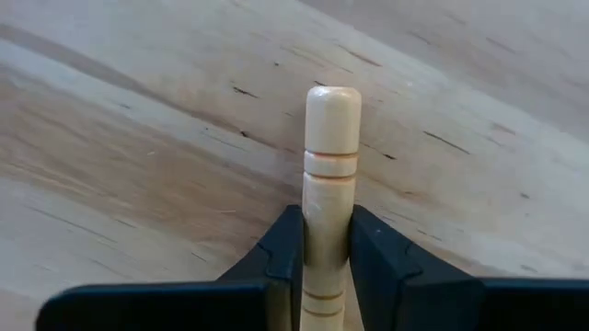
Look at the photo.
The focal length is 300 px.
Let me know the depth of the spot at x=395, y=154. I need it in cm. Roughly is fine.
Around 10 cm
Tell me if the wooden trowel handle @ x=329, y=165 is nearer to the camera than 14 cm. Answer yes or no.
Yes
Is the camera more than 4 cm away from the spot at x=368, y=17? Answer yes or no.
Yes
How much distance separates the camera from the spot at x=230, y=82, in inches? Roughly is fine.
Around 3 in
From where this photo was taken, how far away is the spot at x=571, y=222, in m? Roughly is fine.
Around 0.11 m
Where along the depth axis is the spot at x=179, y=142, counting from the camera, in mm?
Around 88 mm
